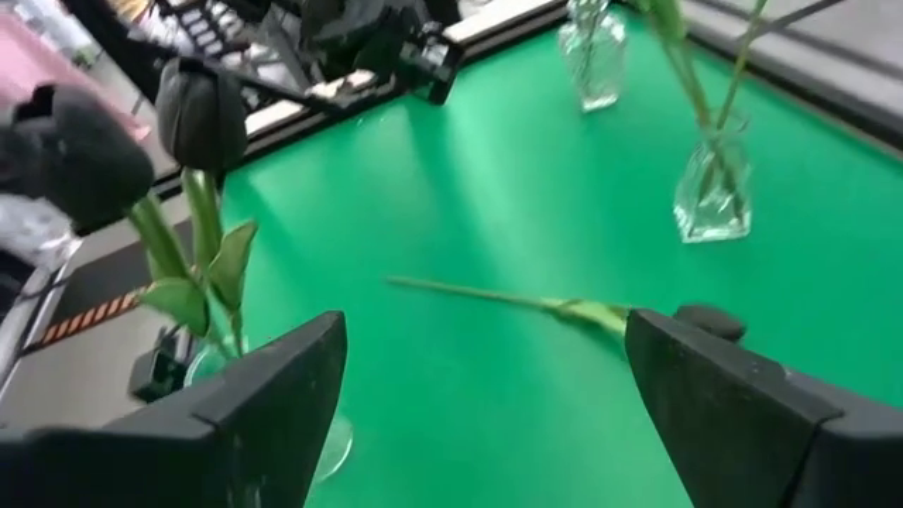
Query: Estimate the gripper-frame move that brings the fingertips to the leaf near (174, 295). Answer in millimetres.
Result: Measured from the fingertips in the tool frame, the leaf near (174, 295) lies 121 millimetres left, 24 millimetres down and 69 millimetres forward.
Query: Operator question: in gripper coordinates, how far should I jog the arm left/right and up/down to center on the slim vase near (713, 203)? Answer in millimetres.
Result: The gripper should go 224 millimetres right and 47 millimetres down.
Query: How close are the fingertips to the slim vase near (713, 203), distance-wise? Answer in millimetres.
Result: I'd put it at 380 millimetres.
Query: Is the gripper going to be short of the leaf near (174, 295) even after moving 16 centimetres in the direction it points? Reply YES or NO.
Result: NO.
